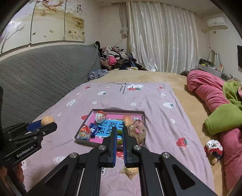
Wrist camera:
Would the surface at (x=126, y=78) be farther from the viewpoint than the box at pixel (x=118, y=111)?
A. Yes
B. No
A
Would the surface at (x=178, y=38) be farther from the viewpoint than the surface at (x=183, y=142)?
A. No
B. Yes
B
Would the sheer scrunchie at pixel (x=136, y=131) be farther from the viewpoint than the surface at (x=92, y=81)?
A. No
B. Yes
A
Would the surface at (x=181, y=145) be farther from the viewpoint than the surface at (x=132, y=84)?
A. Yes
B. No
B
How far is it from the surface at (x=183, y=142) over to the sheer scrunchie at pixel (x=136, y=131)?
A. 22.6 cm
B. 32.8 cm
A
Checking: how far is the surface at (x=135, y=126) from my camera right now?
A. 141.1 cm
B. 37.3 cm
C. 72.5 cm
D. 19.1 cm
B
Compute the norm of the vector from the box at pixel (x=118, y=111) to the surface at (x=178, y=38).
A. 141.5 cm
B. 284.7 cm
B
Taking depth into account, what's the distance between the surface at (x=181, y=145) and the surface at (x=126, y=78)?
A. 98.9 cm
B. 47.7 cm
A
